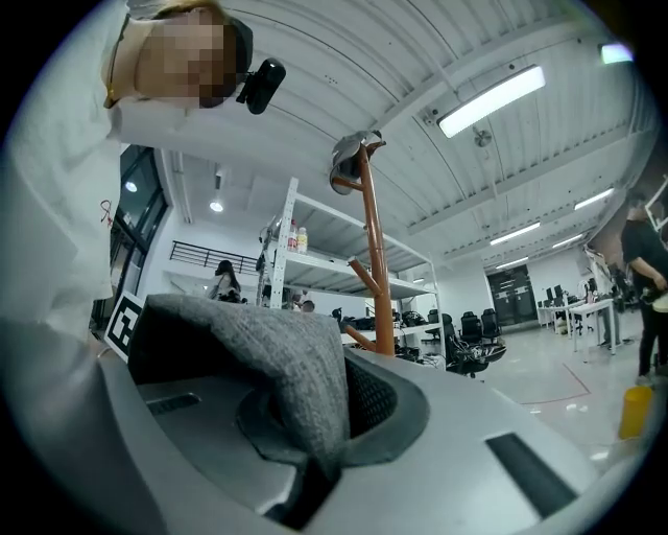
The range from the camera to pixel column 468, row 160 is 1.45 meters.
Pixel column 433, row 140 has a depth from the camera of 1.33 meters.
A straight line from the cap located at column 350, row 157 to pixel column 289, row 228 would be 0.56 meters long.
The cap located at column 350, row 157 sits 0.35 meters from the camera.
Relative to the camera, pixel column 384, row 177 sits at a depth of 1.92 meters.
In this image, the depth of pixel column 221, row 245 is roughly 5.33 meters.
